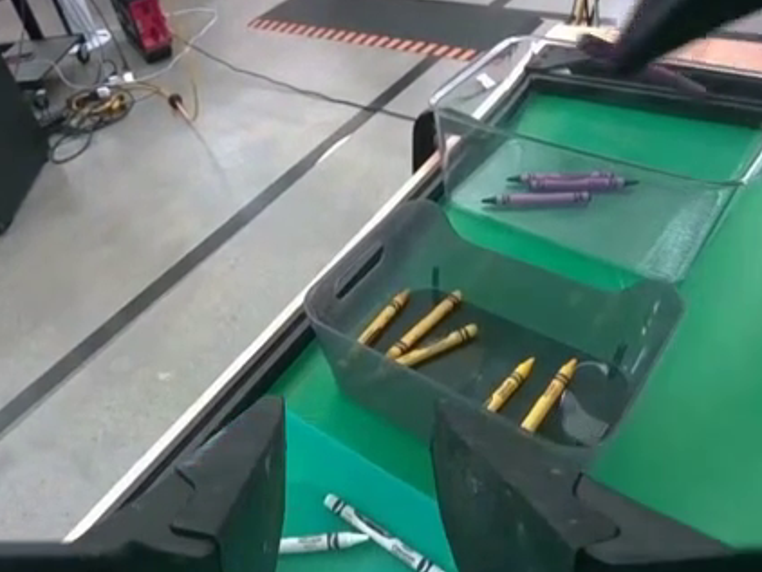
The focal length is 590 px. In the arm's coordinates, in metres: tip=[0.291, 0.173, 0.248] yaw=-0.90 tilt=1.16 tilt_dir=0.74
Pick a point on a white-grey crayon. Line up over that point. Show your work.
White-grey crayon: pixel (396, 547)
Spot straight below the gripper: below the image
Gap right in the image ≈ 0.002 m
Gap up in the image ≈ 0.086 m
Image right, in the arm's axes = (cos(yaw), sin(yaw)) = (cos(-0.90), sin(-0.90)) = (0.622, -0.783)
Image up, in the arm's axes = (-sin(yaw), cos(yaw)) = (0.783, 0.622)
Move = gap right × image right + gap up × image up = 0.002 × (0.622, -0.783) + 0.086 × (0.783, 0.622) = (0.069, 0.052) m
Goal = tip + move = (0.291, 0.173) + (0.069, 0.052) = (0.360, 0.225) m
Length of the move = √(0.069² + 0.052²) = 0.086 m
Lined up before moving (within 0.02 m)? 0.086 ≥ 0.02, so no
